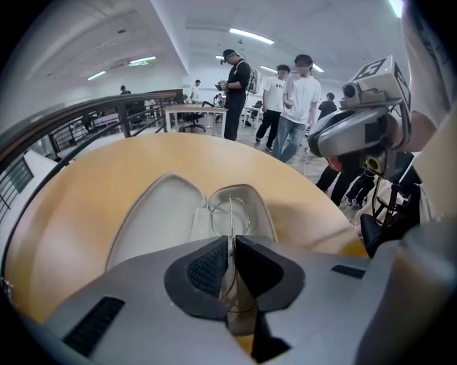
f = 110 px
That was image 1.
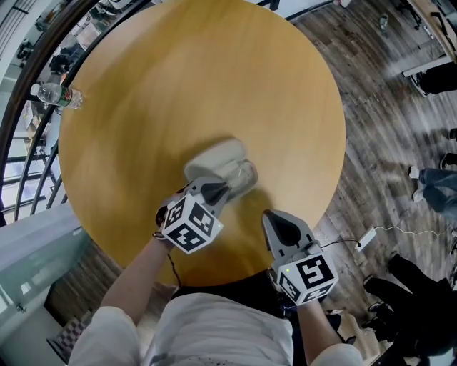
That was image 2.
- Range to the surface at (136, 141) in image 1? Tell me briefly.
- Roughly 13.1 inches.
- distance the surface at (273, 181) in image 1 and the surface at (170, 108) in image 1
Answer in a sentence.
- The distance is about 72.4 inches.
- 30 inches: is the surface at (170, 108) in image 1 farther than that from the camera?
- Yes.
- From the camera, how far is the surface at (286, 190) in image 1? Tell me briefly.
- Approximately 8.8 inches.
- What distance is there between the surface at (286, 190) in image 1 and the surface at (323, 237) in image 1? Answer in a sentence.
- The distance is about 4.6 inches.
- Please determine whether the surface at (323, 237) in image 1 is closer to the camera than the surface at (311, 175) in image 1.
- Yes.
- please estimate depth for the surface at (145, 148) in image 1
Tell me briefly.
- Looks like 11.5 inches.
